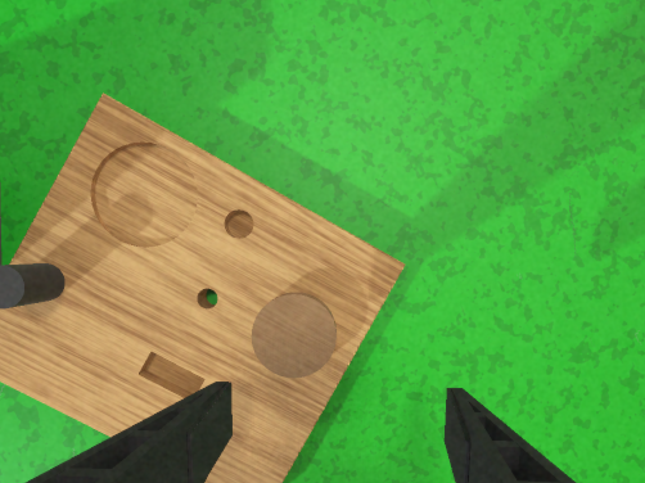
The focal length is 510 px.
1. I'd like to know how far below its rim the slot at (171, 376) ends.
0.8 cm
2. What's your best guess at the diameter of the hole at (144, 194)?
3.9 cm
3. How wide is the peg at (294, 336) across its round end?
3.1 cm
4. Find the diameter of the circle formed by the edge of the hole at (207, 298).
0.8 cm
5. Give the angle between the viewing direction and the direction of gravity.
2°
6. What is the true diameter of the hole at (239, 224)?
1.1 cm
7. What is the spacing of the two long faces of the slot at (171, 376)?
1.0 cm
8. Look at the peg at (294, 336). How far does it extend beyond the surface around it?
1.0 cm
